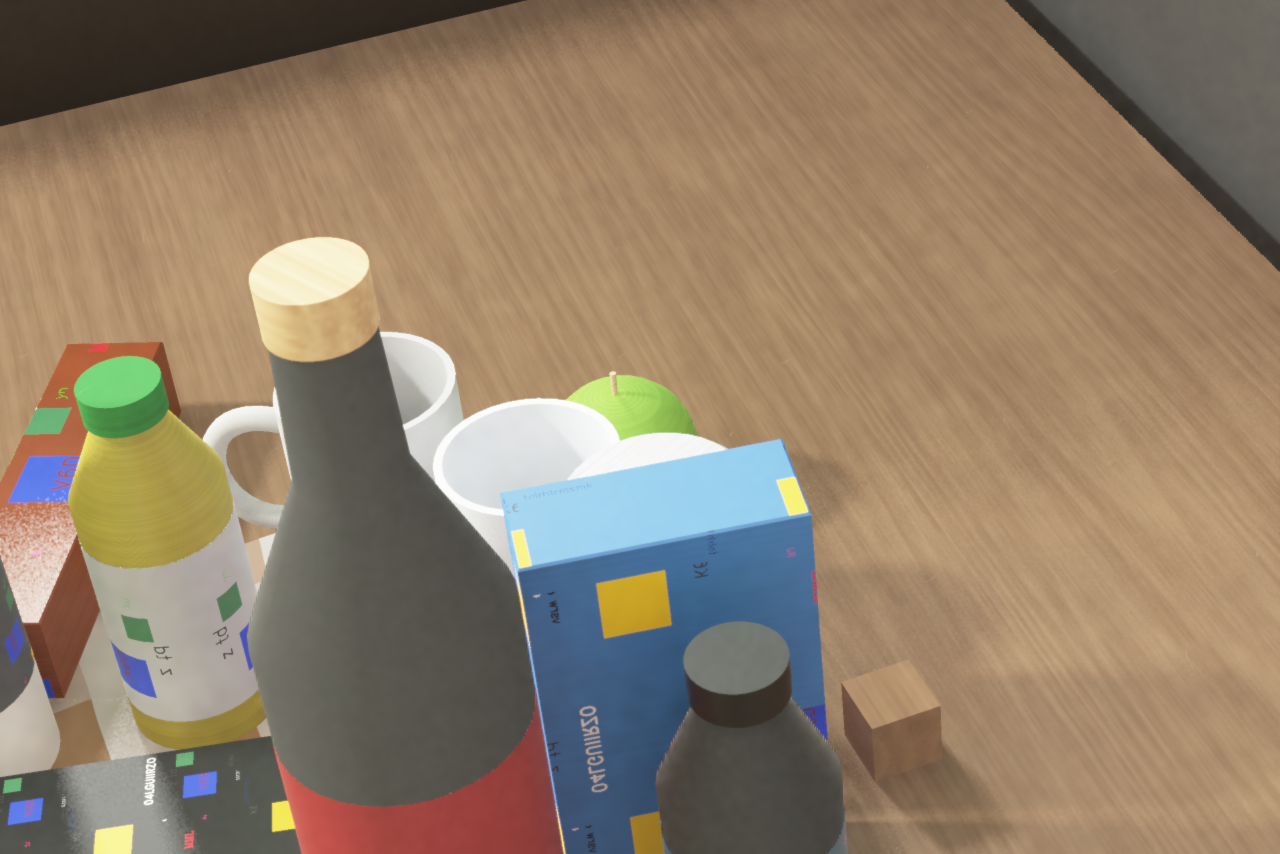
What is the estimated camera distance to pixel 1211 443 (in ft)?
3.267

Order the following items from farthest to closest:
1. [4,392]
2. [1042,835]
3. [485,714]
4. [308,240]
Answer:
[4,392] > [1042,835] > [485,714] > [308,240]

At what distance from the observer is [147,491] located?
845 mm

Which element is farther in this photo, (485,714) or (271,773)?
(271,773)

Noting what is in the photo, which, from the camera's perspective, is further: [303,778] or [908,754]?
[908,754]

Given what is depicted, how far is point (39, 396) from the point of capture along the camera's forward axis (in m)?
1.104

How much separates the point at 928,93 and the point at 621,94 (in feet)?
0.521

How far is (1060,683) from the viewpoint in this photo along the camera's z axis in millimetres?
895

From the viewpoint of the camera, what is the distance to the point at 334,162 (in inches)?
48.94

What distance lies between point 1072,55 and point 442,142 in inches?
13.39

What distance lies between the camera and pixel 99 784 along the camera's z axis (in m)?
0.857

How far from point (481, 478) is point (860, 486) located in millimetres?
169

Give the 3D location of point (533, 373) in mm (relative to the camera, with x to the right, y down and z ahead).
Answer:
(-47, -24, 1081)

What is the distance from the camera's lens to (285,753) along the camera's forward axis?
0.676 m

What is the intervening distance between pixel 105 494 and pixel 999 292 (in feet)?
1.423

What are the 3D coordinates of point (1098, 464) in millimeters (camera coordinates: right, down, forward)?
(186, 15, 992)

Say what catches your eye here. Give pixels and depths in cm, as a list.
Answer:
- bottle (383,604): 64.0 cm

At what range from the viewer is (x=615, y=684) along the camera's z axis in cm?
74.5
